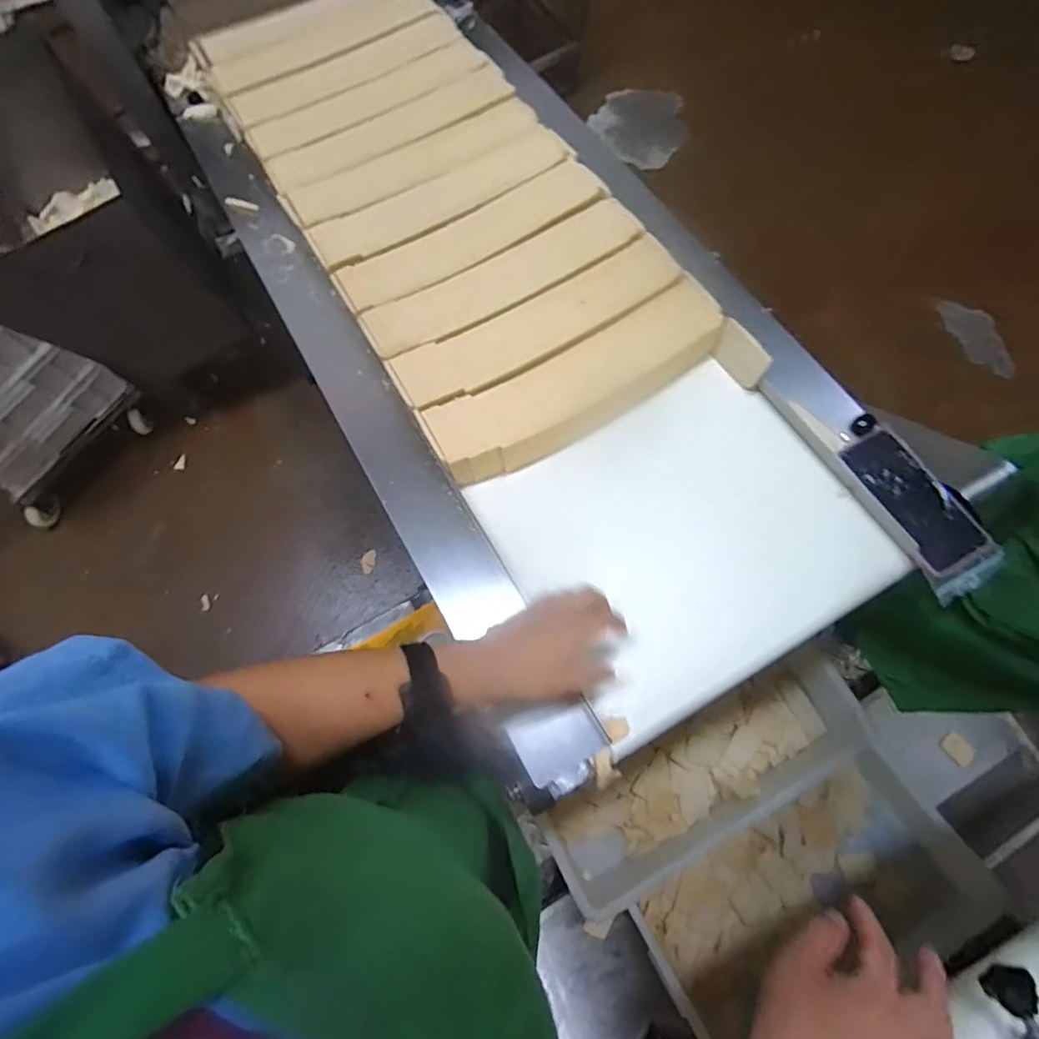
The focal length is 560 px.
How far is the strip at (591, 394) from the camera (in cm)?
64.5
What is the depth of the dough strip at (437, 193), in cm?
74.2
